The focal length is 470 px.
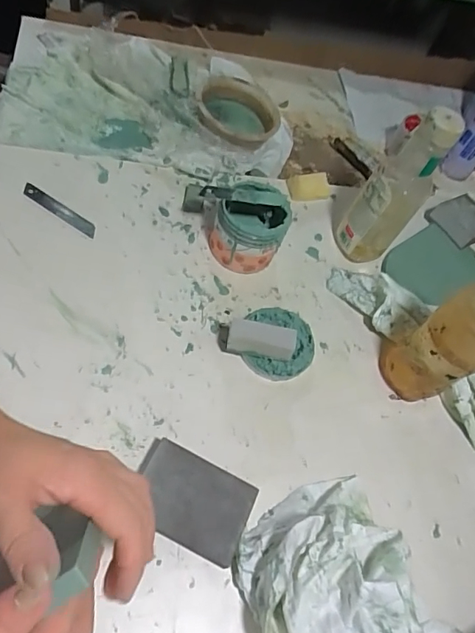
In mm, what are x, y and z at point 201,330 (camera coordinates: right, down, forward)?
(-39, 15, 517)

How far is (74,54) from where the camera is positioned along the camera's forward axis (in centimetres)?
67.7

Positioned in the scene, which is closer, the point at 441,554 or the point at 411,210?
the point at 441,554

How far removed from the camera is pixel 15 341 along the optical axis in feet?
1.518

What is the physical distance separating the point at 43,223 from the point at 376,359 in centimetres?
41.3

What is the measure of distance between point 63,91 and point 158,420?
1.588 feet

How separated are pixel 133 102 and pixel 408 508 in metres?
0.613

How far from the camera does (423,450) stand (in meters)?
0.507

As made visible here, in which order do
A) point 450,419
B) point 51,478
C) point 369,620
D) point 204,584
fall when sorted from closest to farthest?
point 51,478 < point 369,620 < point 204,584 < point 450,419

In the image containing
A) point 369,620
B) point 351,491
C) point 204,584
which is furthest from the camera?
point 351,491

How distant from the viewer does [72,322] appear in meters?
0.480

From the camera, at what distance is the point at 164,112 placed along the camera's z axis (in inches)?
26.36

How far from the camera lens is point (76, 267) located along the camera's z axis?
0.512 metres

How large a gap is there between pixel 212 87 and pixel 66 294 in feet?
1.319

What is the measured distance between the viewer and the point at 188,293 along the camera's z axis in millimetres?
532

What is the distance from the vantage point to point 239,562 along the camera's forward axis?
0.396m

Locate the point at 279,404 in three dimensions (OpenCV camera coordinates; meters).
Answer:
(0.044, 0.092, 0.494)

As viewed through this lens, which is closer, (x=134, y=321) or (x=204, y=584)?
(x=204, y=584)

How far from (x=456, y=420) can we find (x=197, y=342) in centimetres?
30.4

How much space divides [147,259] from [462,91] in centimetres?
76.3

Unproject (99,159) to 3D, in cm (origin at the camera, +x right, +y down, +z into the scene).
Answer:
(-17.2, -19.6, 59.1)

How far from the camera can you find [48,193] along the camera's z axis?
21.65 inches
